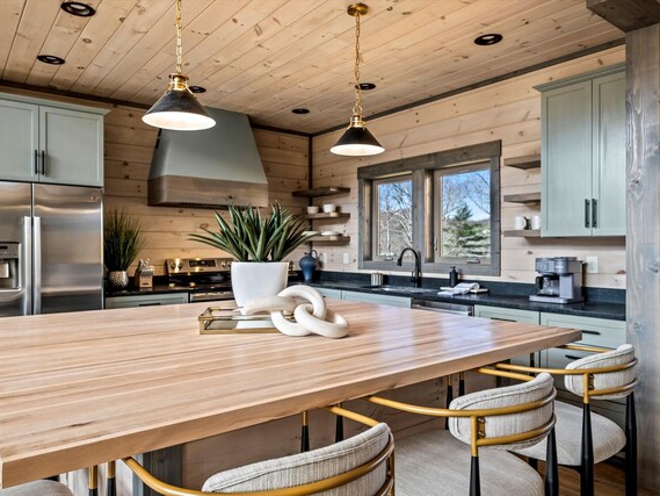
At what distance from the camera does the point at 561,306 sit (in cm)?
287

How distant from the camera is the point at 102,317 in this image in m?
2.00

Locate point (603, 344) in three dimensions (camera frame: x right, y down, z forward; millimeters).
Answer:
(1443, 508, 2597)

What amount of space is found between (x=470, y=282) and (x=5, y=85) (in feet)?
12.8

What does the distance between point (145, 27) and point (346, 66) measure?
53.9 inches

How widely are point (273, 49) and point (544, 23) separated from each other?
164 cm

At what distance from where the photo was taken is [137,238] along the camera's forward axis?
4305 millimetres

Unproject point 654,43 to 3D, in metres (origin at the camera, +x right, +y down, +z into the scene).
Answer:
(1.50, -0.94, 2.28)

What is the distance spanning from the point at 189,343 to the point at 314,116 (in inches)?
146

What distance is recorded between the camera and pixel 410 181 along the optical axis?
4.52 m

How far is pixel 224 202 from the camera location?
4430 mm

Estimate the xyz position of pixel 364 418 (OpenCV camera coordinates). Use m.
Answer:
(0.07, 0.36, 1.01)

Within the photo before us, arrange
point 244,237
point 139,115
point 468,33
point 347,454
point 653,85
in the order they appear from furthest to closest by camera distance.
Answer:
point 139,115 > point 468,33 > point 653,85 > point 244,237 > point 347,454

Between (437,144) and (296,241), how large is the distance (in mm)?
2525

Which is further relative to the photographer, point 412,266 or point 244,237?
point 412,266

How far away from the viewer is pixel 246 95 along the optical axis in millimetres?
4162

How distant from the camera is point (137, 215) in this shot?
433 centimetres

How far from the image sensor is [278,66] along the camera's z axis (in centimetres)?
348

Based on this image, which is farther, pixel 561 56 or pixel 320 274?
pixel 320 274

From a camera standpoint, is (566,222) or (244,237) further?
(566,222)

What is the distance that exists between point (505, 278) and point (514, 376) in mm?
2436

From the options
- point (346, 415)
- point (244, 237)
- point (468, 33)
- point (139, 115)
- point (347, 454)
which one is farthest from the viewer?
point (139, 115)

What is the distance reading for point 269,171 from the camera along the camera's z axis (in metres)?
5.21
